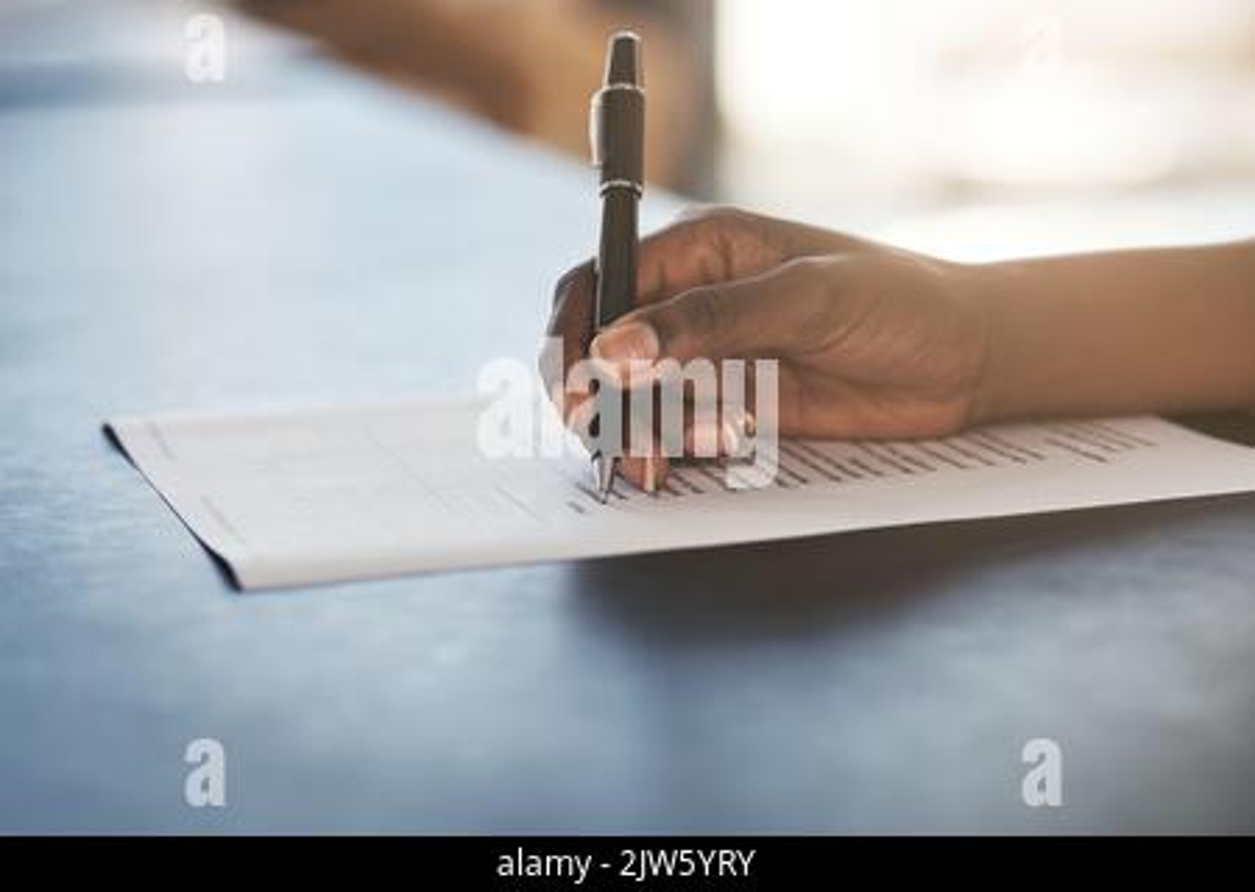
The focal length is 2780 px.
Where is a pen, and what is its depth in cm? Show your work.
Location: (617, 193)
Opposite edges: (606, 494), (623, 32)
Size in pixels = √((623 - 606)² + (494 - 32)²) = 462 px
Physical size ≈ 13.5 cm
Distance = focal length · physical size / size in pixels = 2780 · 13.5 / 462 = 81.2 cm
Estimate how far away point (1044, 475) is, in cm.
79.2
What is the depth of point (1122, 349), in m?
0.865
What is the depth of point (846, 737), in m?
0.618
